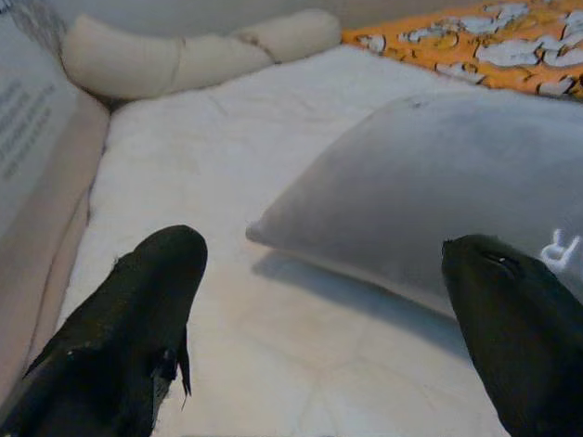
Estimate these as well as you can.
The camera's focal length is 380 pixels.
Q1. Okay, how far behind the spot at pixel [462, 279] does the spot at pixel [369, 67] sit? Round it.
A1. 0.82 m

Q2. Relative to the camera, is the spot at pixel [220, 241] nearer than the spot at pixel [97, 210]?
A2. yes

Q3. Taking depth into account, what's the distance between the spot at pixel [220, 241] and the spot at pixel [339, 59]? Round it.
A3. 0.72 m

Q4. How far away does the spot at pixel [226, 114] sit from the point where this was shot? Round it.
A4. 0.81 m

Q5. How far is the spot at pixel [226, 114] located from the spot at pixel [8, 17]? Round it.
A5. 0.44 m

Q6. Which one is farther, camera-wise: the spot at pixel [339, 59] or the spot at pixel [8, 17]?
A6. the spot at pixel [339, 59]

